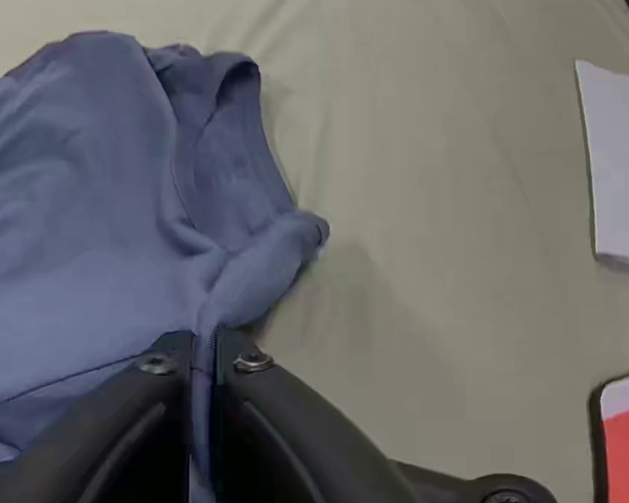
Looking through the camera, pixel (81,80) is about 13.5 inches away.
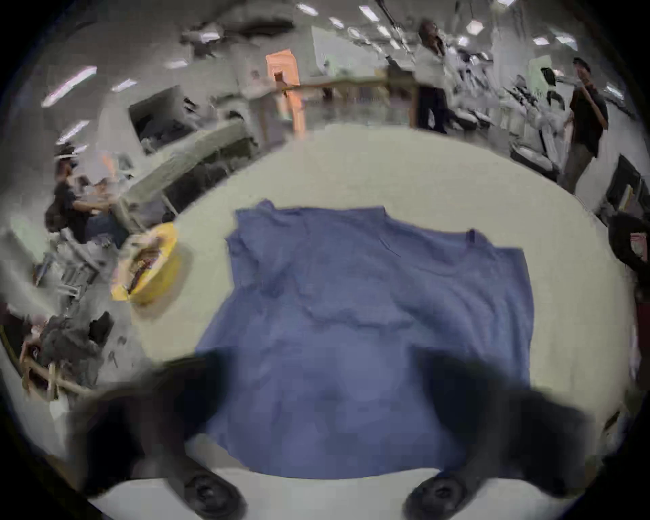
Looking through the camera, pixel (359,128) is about 29.4 inches away.
